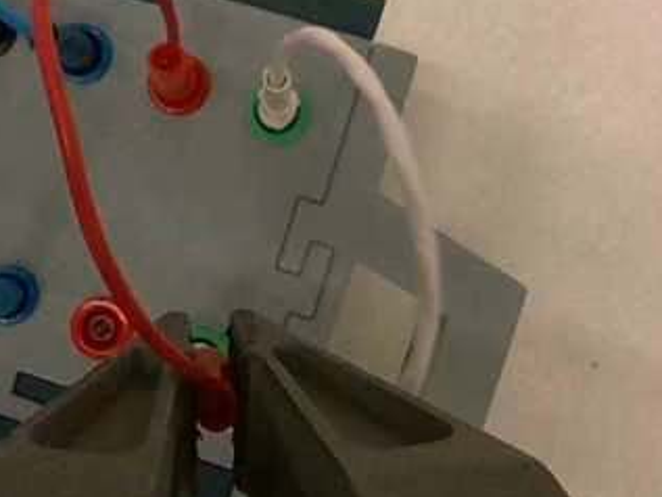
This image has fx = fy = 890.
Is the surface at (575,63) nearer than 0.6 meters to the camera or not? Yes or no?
yes

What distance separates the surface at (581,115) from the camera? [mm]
289 millimeters

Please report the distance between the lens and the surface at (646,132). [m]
0.291 meters

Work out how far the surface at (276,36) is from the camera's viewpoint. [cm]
19.6 centimeters

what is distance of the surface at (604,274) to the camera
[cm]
29.2 centimeters

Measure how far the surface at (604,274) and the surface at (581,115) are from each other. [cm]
4.9 centimeters

